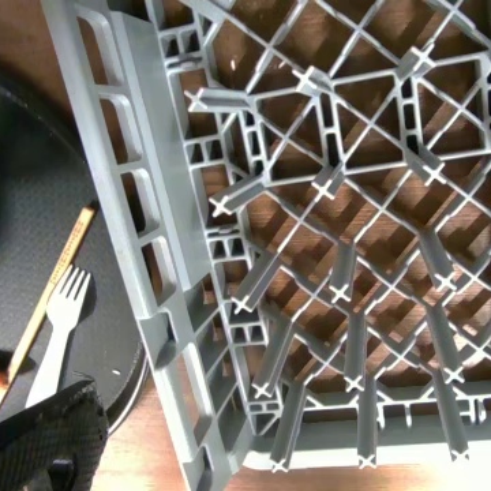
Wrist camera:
The fork lies to the gripper's left.
To be level with the fork, the gripper must still advance 23.1 centimetres.
